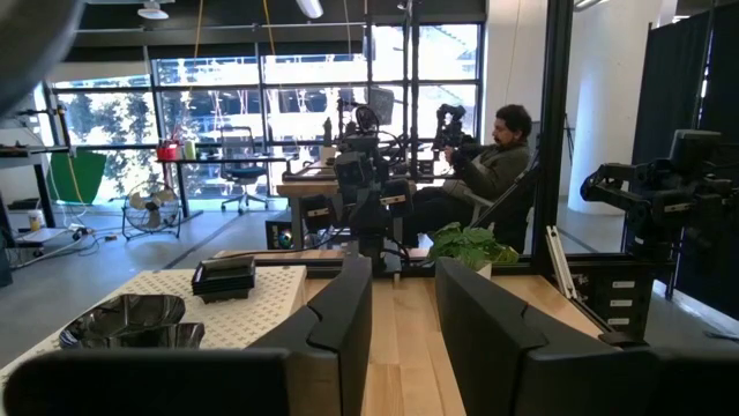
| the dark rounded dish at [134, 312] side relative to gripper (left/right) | left |
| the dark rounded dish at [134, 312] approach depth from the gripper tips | 0.190 m |
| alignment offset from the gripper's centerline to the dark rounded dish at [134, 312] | left: 0.228 m, then down: 0.147 m |
